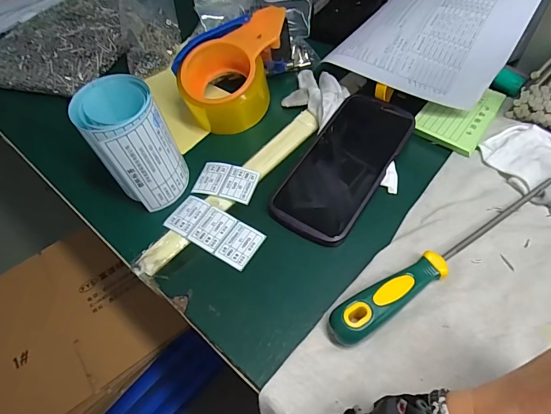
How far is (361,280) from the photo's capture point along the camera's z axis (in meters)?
0.313

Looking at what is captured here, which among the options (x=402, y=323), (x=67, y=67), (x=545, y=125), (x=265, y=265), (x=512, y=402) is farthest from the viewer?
(x=67, y=67)

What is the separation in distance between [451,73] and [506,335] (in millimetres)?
239

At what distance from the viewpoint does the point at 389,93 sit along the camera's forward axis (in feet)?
1.356

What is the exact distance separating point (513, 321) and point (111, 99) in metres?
0.383

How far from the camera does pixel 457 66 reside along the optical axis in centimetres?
35.6

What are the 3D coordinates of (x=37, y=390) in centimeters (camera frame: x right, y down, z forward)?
(-35.1, 27.0, 57.6)

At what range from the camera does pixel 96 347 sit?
58.6 cm

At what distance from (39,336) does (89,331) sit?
75 mm

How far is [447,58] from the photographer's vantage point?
0.357 metres

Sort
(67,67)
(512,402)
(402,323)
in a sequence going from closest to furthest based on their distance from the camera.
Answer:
(512,402) < (402,323) < (67,67)

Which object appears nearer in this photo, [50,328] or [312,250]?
[312,250]

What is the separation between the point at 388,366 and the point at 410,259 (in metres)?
0.091

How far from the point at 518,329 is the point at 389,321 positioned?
0.322ft

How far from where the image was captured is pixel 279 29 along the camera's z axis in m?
0.413

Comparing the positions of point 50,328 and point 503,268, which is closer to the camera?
point 503,268

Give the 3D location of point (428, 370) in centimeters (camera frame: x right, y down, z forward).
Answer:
(11.3, 12.1, 27.8)

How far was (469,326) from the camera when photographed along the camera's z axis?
0.291 meters

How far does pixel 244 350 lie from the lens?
0.299 metres

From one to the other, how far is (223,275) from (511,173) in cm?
28.4

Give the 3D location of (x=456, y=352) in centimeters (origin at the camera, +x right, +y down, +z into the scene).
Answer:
(13.8, 11.0, 28.4)

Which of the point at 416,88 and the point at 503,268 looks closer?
the point at 503,268

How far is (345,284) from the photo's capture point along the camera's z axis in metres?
0.316
